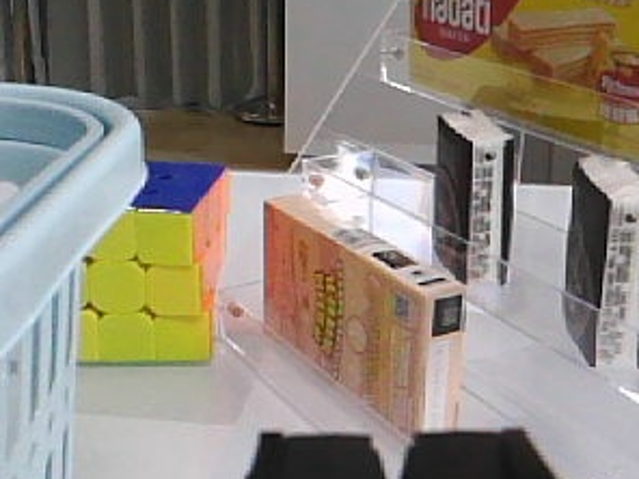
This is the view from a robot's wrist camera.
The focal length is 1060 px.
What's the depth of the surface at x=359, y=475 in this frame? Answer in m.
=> 0.103m
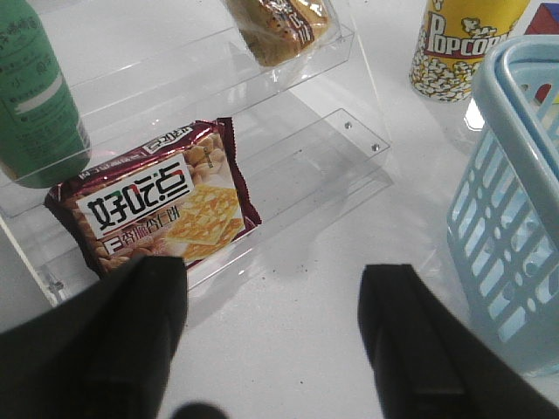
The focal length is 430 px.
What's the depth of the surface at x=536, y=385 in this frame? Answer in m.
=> 0.347m
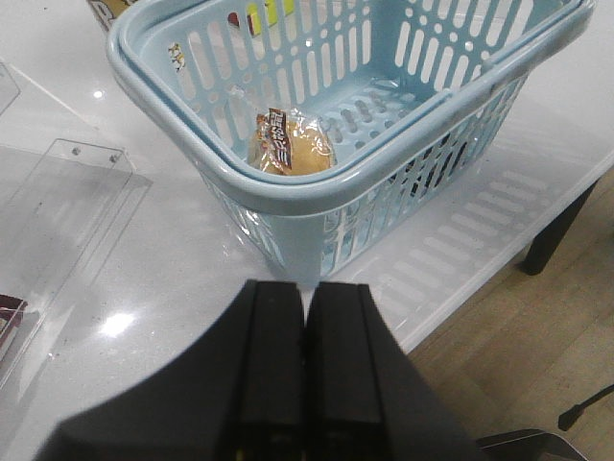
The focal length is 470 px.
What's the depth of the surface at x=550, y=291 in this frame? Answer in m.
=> 1.221m
